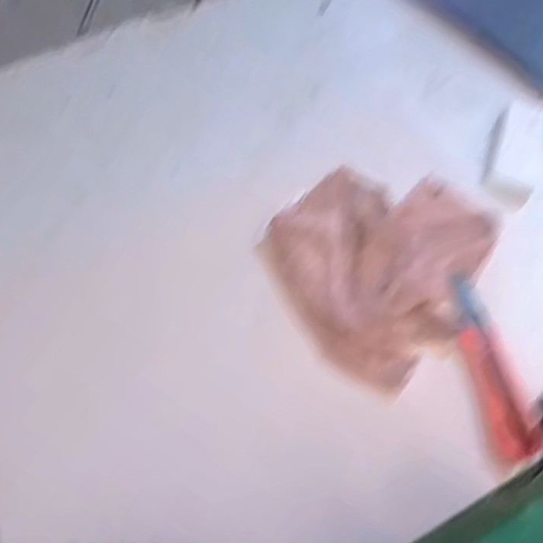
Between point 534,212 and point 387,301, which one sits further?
point 534,212

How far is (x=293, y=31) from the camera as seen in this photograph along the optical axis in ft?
2.96

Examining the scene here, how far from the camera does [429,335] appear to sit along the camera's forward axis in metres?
0.58

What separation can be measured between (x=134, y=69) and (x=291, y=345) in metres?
0.52

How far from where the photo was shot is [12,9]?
3.390 ft

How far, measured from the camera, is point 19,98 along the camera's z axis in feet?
2.73

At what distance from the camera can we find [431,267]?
0.61 metres

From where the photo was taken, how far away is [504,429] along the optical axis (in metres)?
0.52

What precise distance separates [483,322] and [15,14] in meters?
0.95

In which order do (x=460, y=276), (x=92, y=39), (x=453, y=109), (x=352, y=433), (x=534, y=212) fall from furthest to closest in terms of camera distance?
1. (x=92, y=39)
2. (x=453, y=109)
3. (x=534, y=212)
4. (x=460, y=276)
5. (x=352, y=433)

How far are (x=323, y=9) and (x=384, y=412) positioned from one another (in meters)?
0.67

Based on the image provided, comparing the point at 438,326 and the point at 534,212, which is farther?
the point at 534,212

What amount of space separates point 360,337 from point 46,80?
60.8 centimetres

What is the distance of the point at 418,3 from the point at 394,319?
574 mm

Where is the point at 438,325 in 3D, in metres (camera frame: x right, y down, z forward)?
(0.164, 0.053, 0.580)

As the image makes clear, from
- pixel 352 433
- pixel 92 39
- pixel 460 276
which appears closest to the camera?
pixel 352 433

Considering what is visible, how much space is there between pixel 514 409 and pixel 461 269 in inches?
6.01

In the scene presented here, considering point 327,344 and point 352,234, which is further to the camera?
point 352,234

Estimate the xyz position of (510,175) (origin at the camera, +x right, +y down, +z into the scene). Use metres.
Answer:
(0.286, -0.115, 0.704)

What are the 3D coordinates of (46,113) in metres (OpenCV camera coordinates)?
(-0.308, -0.217, 0.814)

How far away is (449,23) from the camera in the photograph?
0.87 meters

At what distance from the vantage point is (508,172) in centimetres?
70.5

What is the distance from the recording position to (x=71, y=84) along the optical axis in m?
0.85
